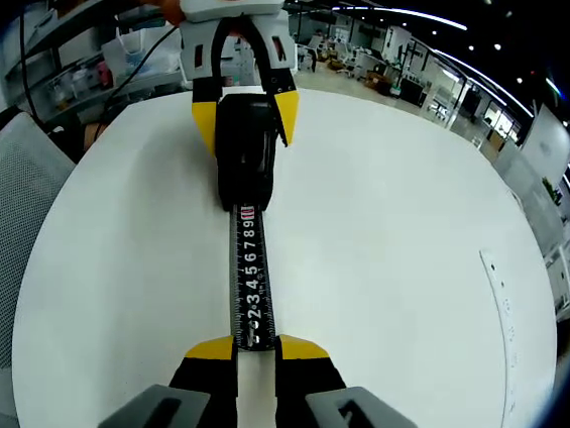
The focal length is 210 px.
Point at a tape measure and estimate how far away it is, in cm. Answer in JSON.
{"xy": [254, 333], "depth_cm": 11.8}
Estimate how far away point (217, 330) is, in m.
0.13
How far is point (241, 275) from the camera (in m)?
0.14
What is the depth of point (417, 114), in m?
2.75
